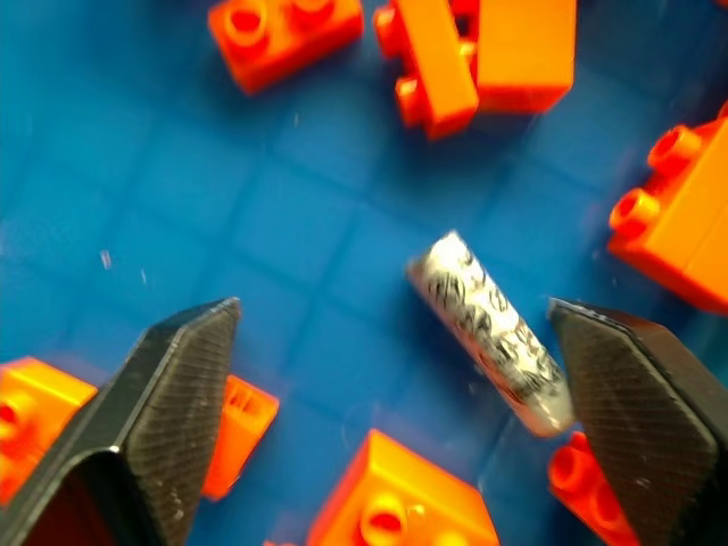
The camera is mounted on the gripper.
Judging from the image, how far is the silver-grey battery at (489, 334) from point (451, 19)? about 66 millimetres
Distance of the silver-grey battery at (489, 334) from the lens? about 95 millimetres
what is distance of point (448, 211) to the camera about 110 millimetres
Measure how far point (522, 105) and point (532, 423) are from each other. about 71 millimetres
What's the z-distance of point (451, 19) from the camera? about 91 millimetres
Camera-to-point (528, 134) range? about 108 millimetres
